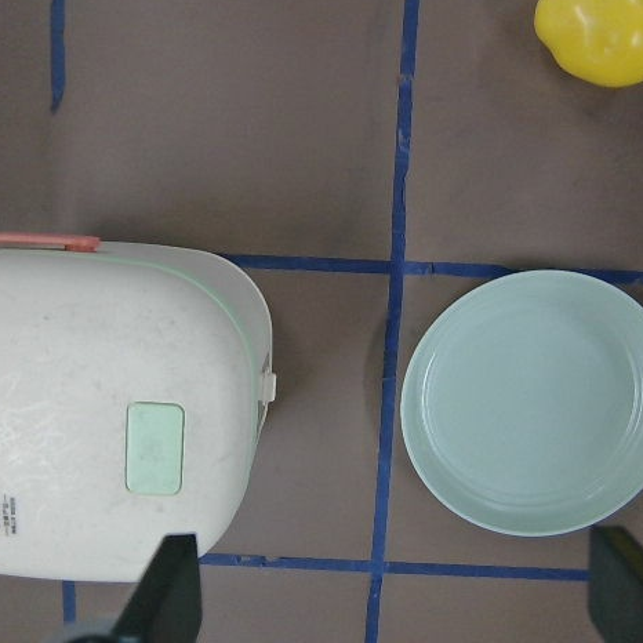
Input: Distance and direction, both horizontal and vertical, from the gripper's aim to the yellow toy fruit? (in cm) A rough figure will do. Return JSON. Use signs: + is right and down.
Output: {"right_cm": 15, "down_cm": -21}
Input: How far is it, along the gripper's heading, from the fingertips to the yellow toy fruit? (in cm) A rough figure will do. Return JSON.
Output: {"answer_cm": 27}
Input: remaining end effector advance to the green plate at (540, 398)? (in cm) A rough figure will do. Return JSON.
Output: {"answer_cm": 32}
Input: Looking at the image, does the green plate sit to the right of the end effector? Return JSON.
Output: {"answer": true}
